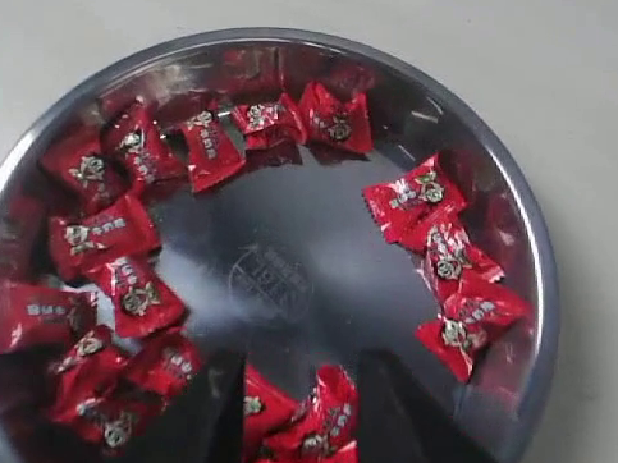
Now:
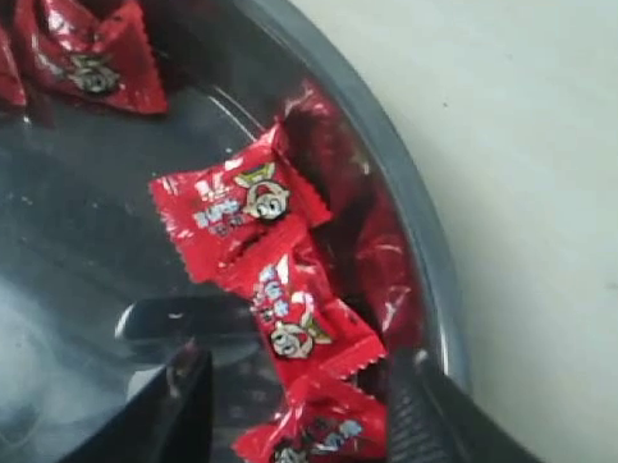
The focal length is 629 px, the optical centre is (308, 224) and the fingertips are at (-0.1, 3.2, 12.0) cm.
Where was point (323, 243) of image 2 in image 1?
[463, 221]
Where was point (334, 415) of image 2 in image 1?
[477, 300]
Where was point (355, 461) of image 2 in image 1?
[490, 330]
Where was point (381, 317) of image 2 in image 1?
[501, 256]
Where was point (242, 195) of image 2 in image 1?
[418, 188]
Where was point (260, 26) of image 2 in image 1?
[431, 101]
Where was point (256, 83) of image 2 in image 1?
[423, 134]
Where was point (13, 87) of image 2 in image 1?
[299, 135]
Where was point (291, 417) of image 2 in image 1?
[449, 309]
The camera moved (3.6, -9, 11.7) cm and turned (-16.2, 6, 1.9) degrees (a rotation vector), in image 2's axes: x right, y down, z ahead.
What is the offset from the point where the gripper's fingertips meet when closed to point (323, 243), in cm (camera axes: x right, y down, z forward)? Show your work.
In image 1: (463, 221)
Lens distortion: small
With the camera's turn undone = (463, 221) rotated by (16.2, -6, -1.9) degrees = (396, 36)
Disparity in y = 36 - 243 = -207 px
Pixels from centre = 36 - 224 = -188 px
Depth = (focal length × move down - pixels from centre × move ahead) / disparity = (629 × (-9) - (-188) × 11.7) / (-207) = (-5661 - (-2199.6)) / (-207) = -3461.4 / (-207) = 16.7 cm
Right of the camera = (x - centre x) × depth / focal length = (323 - 308) × 16.7 / 629 = 0.4 cm
Down from the camera = (y - centre y) × depth / focal length = (243 - 224) × 16.7 / 629 = 0.5 cm
Offset = (right, down, depth) - fingertips = (0.4, 0.5, 16.7) - (-0.1, 3.2, 12.0) = (0.5, -2.7, 4.7) cm
Would closing now pinch that exact spot? no
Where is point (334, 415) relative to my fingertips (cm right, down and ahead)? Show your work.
In image 1: (477, 300)
Lens distortion: small
With the camera's turn undone = (477, 300) rotated by (16.2, -6, -1.9) degrees = (408, 117)
Disparity in y = 117 - 415 = -298 px
Pixels from centre = 117 - 224 = -107 px
Depth = (focal length × move down - pixels from centre × move ahead) / disparity = (629 × (-9) - (-107) × 11.7) / (-298) = (-5661 - (-1251.9)) / (-298) = -4409.1 / (-298) = 14.8 cm
Right of the camera = (x - centre x) × depth / focal length = (334 - 308) × 14.8 / 629 = 0.6 cm
Down from the camera = (y - centre y) × depth / focal length = (415 - 224) × 14.8 / 629 = 4.5 cm
Offset = (right, down, depth) - fingertips = (0.6, 4.5, 14.8) - (-0.1, 3.2, 12.0) = (0.7, 1.3, 2.8) cm
Would closing now pinch that exact spot? no
